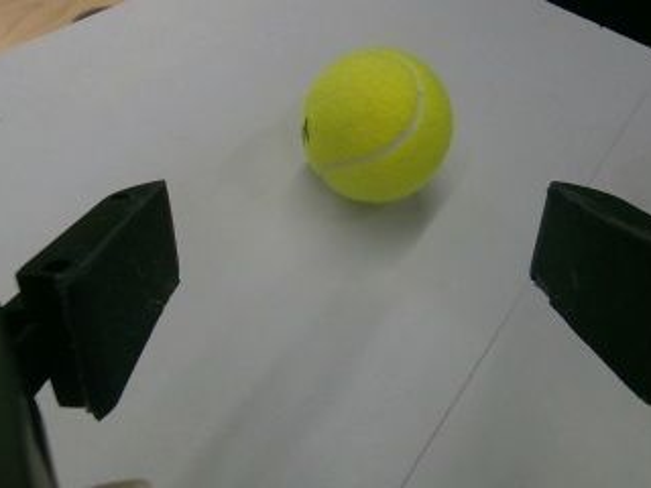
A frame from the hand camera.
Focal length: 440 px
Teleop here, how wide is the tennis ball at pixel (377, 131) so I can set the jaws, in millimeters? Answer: I'd estimate 61 mm.
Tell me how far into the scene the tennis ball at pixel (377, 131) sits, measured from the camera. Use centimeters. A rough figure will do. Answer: The depth is 17 cm.
